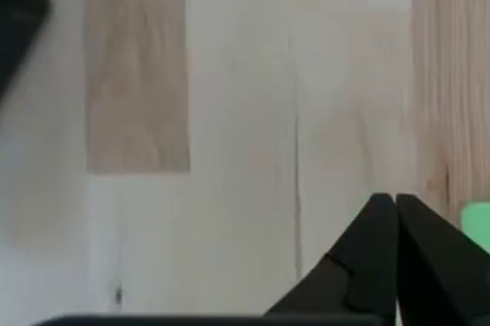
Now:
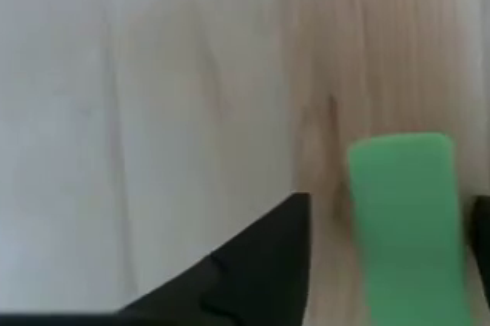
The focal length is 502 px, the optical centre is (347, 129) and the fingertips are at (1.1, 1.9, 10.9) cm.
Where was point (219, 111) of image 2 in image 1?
[371, 178]
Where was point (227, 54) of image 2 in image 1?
[378, 143]
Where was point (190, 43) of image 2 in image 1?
[352, 134]
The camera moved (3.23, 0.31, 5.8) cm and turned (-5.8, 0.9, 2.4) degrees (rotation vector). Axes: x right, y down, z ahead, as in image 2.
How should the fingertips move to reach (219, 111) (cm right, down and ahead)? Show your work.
Same point in image 1: (371, 178)
Lens distortion: small
With the camera's turn undone = (371, 178) rotated by (5.8, -0.9, -2.4) degrees = (364, 126)
Parallax in x = 364 - 219 = 145 px
Pixels from centre = 364 - 347 = 17 px
Depth = (focal length * move right - pixels from centre * move ahead) / parallax = (502 * 3.23 - 17 * 5.8) / 145 = (1621.46 - 98.6) / 145 = 1522.86 / 145 = 10.5 cm
Right of the camera = (x - centre x) * depth / focal length = (219 - 347) * 10.5 / 502 = -2.7 cm
Down from the camera = (y - centre y) * depth / focal length = (111 - 129) * 10.5 / 502 = -0.4 cm
Offset = (right, down, depth) - fingertips = (-2.7, -0.4, 10.5) - (1.1, 1.9, 10.9) = (-3.8, -2.3, -0.4) cm
Between the fingers? no
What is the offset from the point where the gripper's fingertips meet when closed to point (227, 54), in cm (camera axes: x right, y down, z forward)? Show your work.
Same point in image 1: (378, 143)
Lens distortion: small
With the camera's turn undone = (378, 143) rotated by (5.8, -0.9, -2.4) degrees = (370, 91)
Parallax in x = 370 - 227 = 143 px
Pixels from centre = 370 - 347 = 23 px
Depth = (focal length * move right - pixels from centre * move ahead) / parallax = (502 * 3.23 - 23 * 5.8) / 143 = (1621.46 - 133.4) / 143 = 1488.06 / 143 = 10.4 cm
Right of the camera = (x - centre x) * depth / focal length = (227 - 347) * 10.4 / 502 = -2.5 cm
Down from the camera = (y - centre y) * depth / focal length = (54 - 129) * 10.4 / 502 = -1.6 cm
Offset = (right, down, depth) - fingertips = (-2.5, -1.6, 10.4) - (1.1, 1.9, 10.9) = (-3.6, -3.5, -0.5) cm
Between the fingers? no
